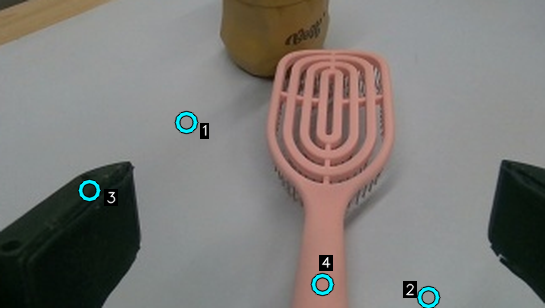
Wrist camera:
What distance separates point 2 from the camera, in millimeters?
185mm, roughly.
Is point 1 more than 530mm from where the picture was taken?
No
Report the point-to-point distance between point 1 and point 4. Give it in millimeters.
149mm or so.
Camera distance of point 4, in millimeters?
Close to 162mm.
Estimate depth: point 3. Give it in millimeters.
Its depth is about 74mm.
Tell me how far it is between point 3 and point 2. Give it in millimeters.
Roughly 175mm in a straight line.
